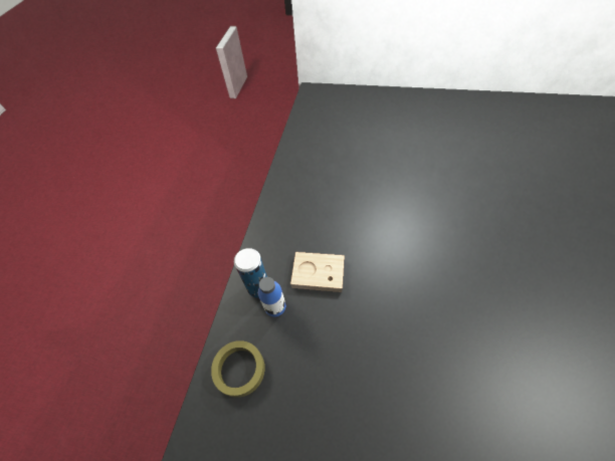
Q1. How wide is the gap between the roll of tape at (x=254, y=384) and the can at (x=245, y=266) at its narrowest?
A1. Around 104 millimeters.

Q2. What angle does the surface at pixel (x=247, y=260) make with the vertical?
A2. Around 90 degrees.

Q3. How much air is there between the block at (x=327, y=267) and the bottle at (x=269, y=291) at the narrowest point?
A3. Around 33 millimeters.

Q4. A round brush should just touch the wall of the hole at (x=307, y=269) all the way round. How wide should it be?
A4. Around 42 millimeters.

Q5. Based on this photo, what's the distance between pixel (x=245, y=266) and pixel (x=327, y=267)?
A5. Around 205 millimeters.

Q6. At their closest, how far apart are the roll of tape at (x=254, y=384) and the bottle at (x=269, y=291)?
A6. Around 74 millimeters.

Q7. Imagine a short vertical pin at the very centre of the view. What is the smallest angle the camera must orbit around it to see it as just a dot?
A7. Around 35 degrees.

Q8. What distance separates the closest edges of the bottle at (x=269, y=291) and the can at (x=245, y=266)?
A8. Around 11 millimeters.

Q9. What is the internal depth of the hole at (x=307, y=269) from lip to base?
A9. Around 5 millimeters.

